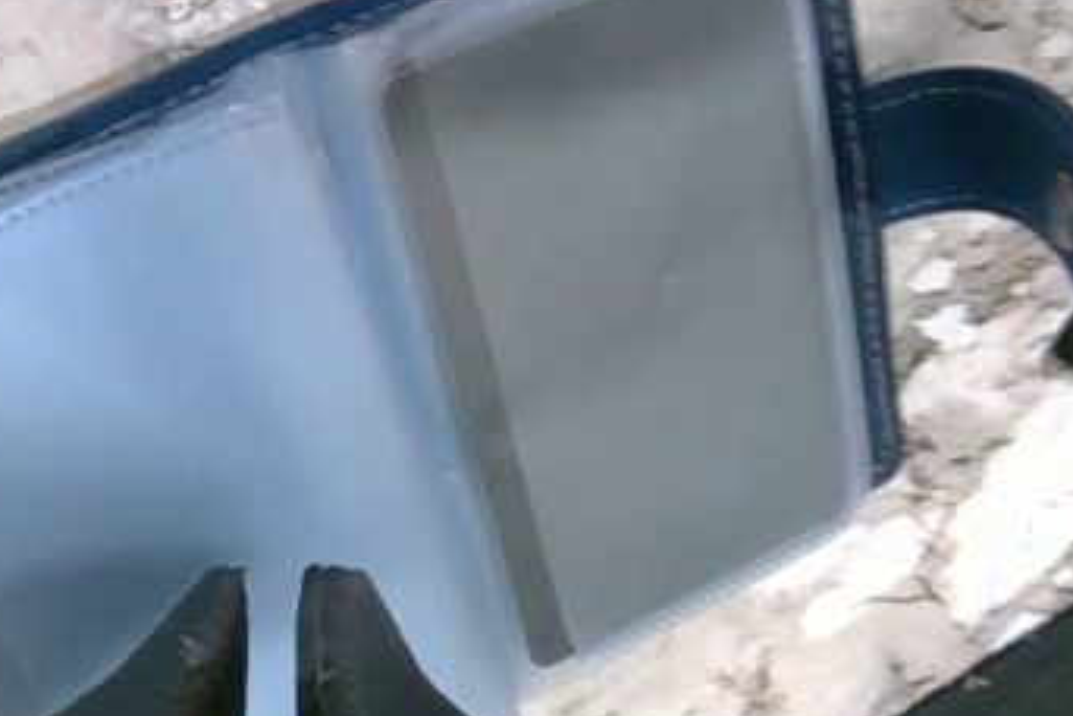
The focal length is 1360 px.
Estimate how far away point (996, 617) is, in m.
0.249
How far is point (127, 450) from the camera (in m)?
0.150
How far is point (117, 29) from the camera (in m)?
0.144
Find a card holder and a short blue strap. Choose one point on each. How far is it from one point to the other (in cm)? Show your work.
Card holder: at (400, 306), depth ≈ 15.8 cm
Short blue strap: at (980, 139), depth ≈ 18.7 cm
Gap across the image ≈ 8.5 cm
Depth gap = 18.7 − 15.8 = 2.9 cm
Straight-line distance = √(gap across the image² + depth gap²) = √(8.5² + 2.9²) = 9.0 cm
